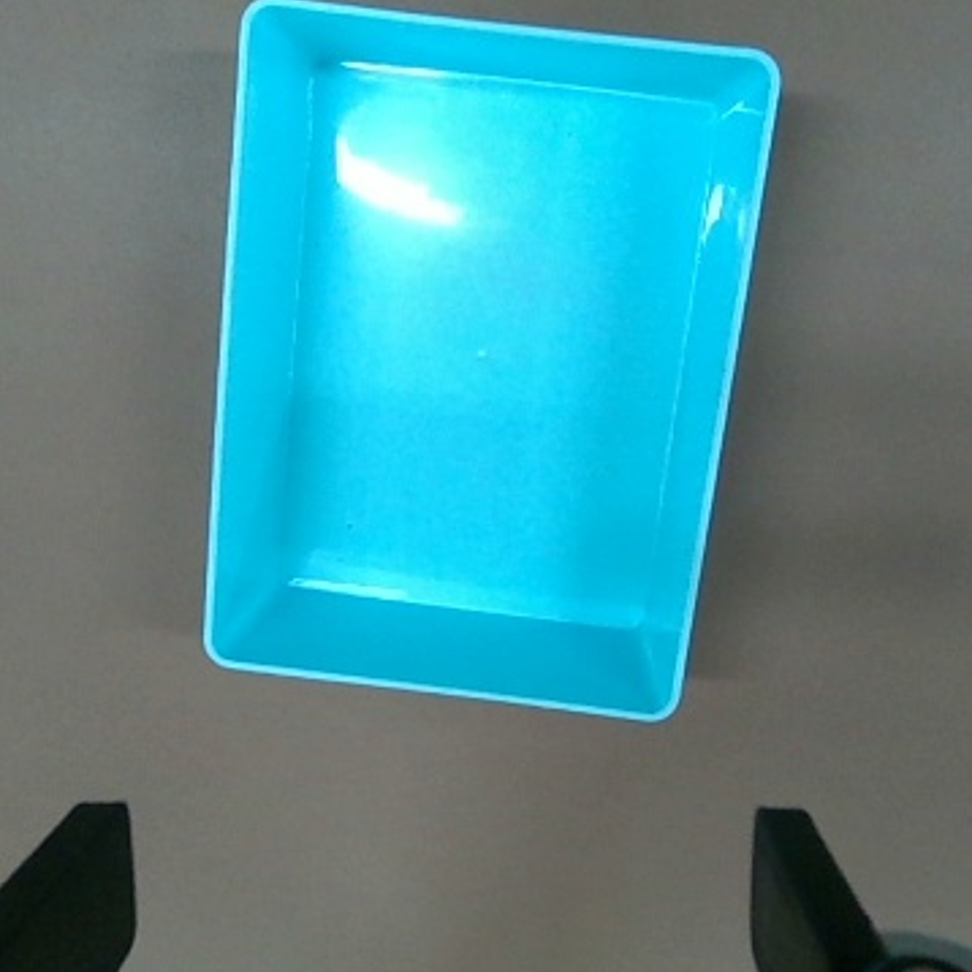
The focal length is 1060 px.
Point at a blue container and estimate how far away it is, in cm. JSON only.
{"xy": [490, 221], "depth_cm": 57.7}
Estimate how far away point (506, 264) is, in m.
0.58
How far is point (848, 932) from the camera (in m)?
0.12
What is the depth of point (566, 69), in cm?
52.2
